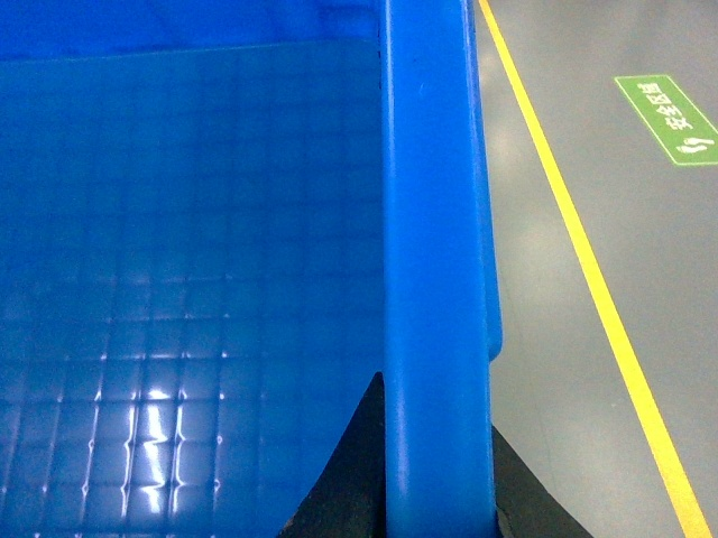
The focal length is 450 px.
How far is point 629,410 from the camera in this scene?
1.16m

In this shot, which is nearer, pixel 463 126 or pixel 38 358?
pixel 463 126

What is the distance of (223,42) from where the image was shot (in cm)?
27.9

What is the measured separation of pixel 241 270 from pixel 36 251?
124mm

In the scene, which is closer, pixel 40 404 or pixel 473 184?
pixel 473 184

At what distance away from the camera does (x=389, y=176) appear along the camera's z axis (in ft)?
0.24

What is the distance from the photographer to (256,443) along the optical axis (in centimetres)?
22.4

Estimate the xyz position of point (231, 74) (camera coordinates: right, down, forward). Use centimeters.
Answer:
(-8.3, -12.7, 27.7)

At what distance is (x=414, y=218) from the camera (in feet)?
0.24

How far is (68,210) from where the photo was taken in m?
0.26

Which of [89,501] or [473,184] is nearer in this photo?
[473,184]

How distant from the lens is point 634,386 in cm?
119.9

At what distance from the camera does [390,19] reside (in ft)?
0.27

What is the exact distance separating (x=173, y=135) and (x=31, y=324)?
13.5 cm

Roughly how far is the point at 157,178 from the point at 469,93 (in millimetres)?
236

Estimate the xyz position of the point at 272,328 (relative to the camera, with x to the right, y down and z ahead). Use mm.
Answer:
(-49, 27, 238)

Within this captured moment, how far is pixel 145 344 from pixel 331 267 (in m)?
0.11

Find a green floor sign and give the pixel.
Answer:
(668, 118)
